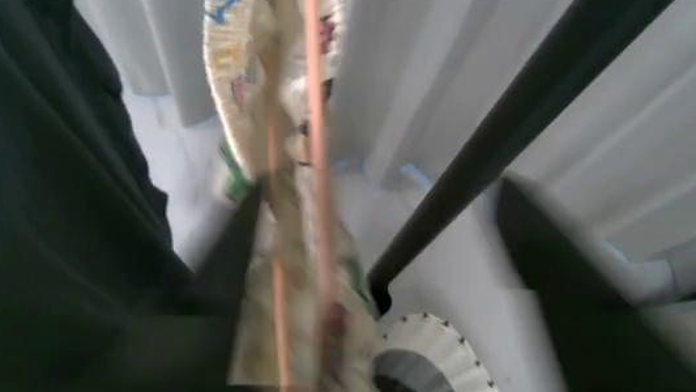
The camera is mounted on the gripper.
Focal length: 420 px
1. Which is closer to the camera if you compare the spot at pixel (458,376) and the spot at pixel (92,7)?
the spot at pixel (458,376)
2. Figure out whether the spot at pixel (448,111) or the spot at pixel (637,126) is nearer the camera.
the spot at pixel (637,126)
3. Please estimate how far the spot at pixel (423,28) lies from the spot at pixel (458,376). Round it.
about 64 cm
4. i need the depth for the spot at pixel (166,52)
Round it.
about 103 cm
